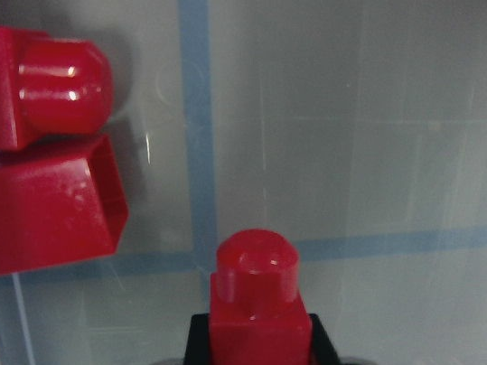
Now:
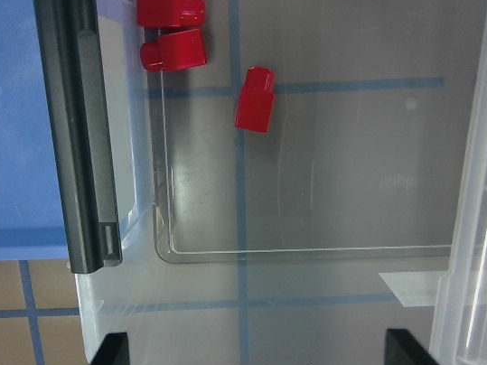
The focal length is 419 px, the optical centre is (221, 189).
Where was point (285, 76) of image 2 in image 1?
[322, 223]
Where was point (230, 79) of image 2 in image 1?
[191, 236]
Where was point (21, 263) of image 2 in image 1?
out of view
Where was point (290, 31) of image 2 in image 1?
[340, 120]
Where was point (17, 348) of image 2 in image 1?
out of view
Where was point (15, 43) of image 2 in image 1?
out of view
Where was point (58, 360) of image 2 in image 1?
out of view
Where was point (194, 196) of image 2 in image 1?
out of view
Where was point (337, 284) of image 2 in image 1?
out of view
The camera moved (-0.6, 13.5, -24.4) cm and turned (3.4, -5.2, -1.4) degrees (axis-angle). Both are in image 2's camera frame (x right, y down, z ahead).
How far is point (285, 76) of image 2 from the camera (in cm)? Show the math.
Match in image 1: (322, 223)
Lens distortion: small
Without the rotation = (322, 223) rotated by (-3.4, 5.2, 1.4) degrees = (363, 252)
Disparity in y = 252 - 76 = 176 px
Pixels from centre = 252 - 189 = 63 px
Depth = (focal length * move down - pixels from centre * move ahead) / disparity = (419 * 13.5 - 63 * (-24.4)) / 176 = (5656.5 - (-1537.2)) / 176 = 7193.7 / 176 = 40.9 cm
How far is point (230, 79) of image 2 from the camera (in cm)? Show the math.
Match in image 1: (191, 236)
Lens distortion: small
Without the rotation = (191, 236) rotated by (-3.4, 5.2, 1.4) degrees = (228, 261)
Disparity in y = 261 - 79 = 182 px
Pixels from centre = 261 - 189 = 72 px
Depth = (focal length * move down - pixels from centre * move ahead) / disparity = (419 * 13.5 - 72 * (-24.4)) / 182 = (5656.5 - (-1756.8)) / 182 = 7413.3 / 182 = 40.7 cm
